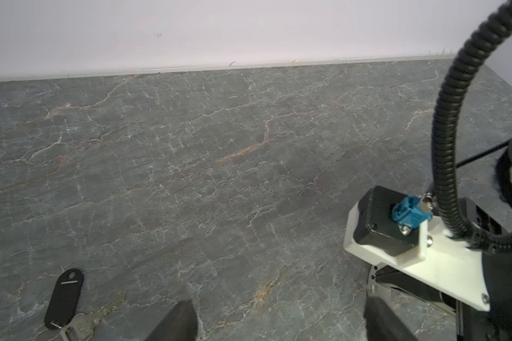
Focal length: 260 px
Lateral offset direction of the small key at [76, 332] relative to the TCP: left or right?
left
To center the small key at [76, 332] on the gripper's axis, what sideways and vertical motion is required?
left by 6.7 inches, then down by 5.3 inches
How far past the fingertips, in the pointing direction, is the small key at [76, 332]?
3.2 inches
